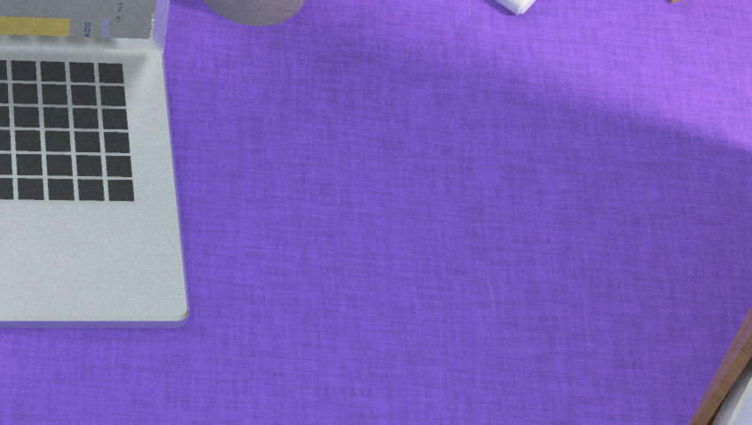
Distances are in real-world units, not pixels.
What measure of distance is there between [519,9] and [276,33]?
17.8 centimetres

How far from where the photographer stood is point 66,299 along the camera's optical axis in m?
1.385

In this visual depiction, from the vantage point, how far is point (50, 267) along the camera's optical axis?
1395 millimetres

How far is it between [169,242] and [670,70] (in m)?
0.409

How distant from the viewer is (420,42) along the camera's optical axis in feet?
5.191

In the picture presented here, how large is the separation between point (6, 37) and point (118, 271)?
190 mm

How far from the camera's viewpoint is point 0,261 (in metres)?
1.390

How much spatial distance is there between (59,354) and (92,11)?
245mm

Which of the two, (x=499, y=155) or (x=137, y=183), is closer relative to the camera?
(x=137, y=183)

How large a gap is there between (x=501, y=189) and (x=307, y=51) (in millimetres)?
166

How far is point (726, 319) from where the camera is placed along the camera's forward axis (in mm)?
1499

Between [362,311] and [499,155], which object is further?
[499,155]

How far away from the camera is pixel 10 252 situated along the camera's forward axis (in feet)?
4.578

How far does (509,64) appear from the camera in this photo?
5.211ft

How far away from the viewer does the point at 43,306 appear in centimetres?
137.8

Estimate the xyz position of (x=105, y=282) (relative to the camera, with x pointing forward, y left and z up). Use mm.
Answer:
(1397, 167, -44)

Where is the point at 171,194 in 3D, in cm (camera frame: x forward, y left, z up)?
(144.7, 13.1, 1.2)

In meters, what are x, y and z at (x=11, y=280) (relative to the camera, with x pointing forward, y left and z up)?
(1.384, 0.223, -0.041)

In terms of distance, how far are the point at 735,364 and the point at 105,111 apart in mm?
441

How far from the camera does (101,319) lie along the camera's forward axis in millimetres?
1383
